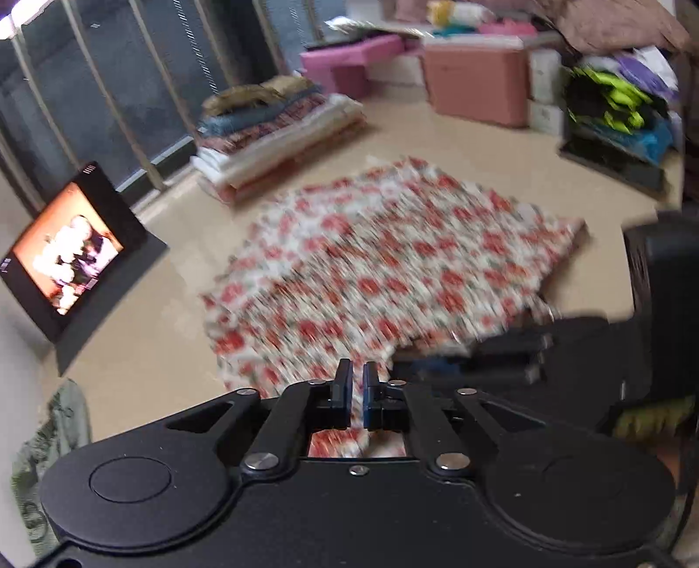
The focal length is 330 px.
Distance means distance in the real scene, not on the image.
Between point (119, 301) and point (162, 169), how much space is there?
1.253 ft

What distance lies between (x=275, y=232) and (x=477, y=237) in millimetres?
236

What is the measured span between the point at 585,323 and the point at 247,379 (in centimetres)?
25.2

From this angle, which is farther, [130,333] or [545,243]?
[130,333]

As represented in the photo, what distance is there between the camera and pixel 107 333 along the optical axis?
358 millimetres

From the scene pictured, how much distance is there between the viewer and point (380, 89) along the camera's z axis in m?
0.64

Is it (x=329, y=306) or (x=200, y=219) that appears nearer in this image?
(x=329, y=306)

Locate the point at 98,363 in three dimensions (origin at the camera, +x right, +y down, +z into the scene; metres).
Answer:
(-0.348, 0.102, 0.324)

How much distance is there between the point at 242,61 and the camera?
647 millimetres

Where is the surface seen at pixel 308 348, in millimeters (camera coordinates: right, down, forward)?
(-41, 50, 263)

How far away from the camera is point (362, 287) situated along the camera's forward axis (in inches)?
11.38

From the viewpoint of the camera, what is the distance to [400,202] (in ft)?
1.18

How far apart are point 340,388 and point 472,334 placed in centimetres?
15.1

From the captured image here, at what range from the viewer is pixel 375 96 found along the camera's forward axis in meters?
0.65

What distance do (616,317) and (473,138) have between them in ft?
1.10

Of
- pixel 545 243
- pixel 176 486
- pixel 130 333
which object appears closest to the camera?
pixel 176 486

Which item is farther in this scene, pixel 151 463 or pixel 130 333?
pixel 130 333

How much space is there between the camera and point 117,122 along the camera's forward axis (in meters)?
0.47

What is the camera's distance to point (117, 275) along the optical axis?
0.45 m

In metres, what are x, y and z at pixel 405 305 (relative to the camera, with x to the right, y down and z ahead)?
(0.038, 0.015, 0.267)

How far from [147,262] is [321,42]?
62.8 centimetres

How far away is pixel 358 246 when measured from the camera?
1.075 feet

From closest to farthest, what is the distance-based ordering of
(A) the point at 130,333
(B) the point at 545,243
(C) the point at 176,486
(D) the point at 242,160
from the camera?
(C) the point at 176,486 < (B) the point at 545,243 < (A) the point at 130,333 < (D) the point at 242,160
